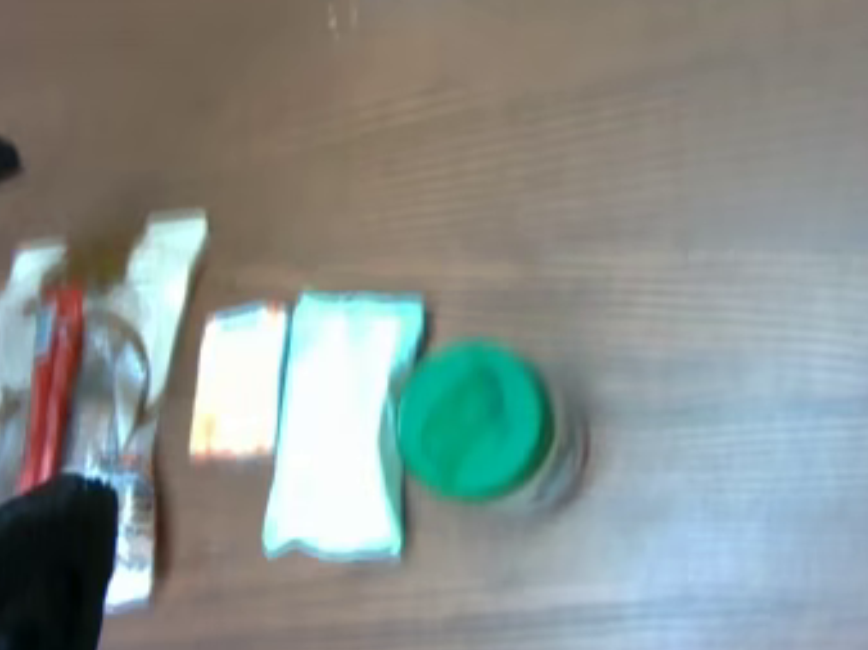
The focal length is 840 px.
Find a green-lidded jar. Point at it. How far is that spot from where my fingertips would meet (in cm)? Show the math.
Where the fingertips would meet: at (514, 521), depth: about 9.5 cm
Green-lidded jar: at (491, 438), depth: about 34.0 cm
Forward = object depth - fingertip depth = 34.0 - 9.5 = 24.5 cm
Right of the fingertips: about -1.0 cm
Down from the fingertips: about 5.6 cm
Total distance = sqrt(forward^2 + right^2 + down^2) = sqrt(24.5^2 + (-1.0)^2 + 5.6^2) = 25.2 cm
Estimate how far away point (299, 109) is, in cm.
55.3
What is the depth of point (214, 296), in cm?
51.5
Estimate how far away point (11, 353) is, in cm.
52.4
